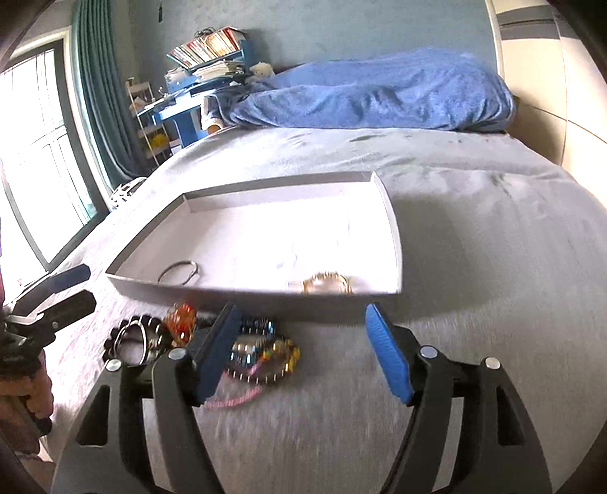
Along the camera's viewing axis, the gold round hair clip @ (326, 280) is 19 cm out.
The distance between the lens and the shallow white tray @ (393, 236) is 17 cm.
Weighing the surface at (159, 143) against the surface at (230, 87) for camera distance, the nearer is the surface at (230, 87).
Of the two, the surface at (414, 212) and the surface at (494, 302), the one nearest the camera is the surface at (494, 302).
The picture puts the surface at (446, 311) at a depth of 15 cm.
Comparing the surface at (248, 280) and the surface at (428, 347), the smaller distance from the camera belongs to the surface at (428, 347).
